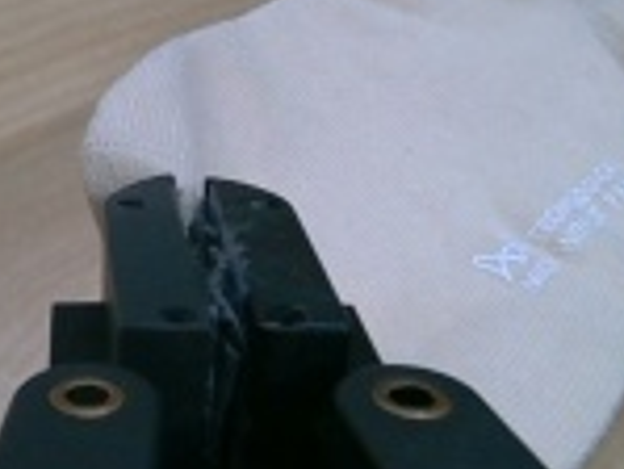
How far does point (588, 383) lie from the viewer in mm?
123

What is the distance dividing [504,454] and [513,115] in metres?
0.105

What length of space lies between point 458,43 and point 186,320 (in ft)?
0.363

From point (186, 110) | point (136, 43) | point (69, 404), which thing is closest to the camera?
point (69, 404)

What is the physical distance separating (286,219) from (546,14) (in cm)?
10.8

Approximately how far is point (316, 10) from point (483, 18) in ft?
0.111

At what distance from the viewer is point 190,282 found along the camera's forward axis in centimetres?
8.4

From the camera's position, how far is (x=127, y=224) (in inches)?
3.68

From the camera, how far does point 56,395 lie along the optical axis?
0.069 m

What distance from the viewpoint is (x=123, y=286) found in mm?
81

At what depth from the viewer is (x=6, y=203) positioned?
0.184 metres

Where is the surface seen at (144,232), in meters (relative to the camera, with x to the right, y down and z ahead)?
(-0.017, 0.000, 0.092)

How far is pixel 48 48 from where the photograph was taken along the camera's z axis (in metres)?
0.218

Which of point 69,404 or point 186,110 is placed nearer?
point 69,404

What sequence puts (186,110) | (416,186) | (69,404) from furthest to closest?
(416,186)
(186,110)
(69,404)

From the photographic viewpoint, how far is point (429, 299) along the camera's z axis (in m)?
0.124

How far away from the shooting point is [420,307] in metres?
0.122

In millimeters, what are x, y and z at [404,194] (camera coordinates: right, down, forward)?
(12, -6, 139)

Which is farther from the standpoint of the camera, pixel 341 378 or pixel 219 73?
pixel 219 73

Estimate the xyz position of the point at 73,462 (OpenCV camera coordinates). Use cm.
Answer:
(-1.7, 1.6, 6.2)
